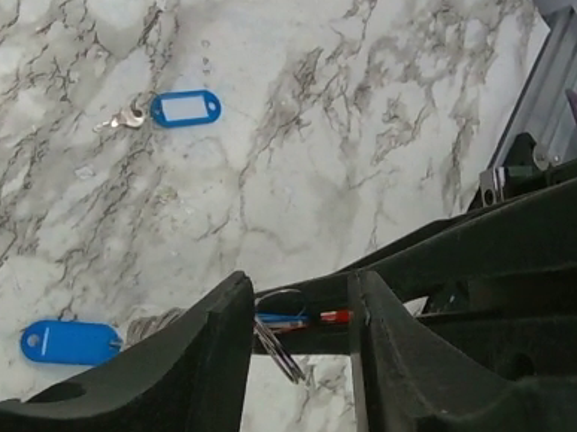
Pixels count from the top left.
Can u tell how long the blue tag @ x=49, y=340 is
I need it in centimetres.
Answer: 5 cm
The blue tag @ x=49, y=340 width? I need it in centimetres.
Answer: 2 cm
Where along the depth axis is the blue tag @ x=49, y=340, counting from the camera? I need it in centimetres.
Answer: 30 cm
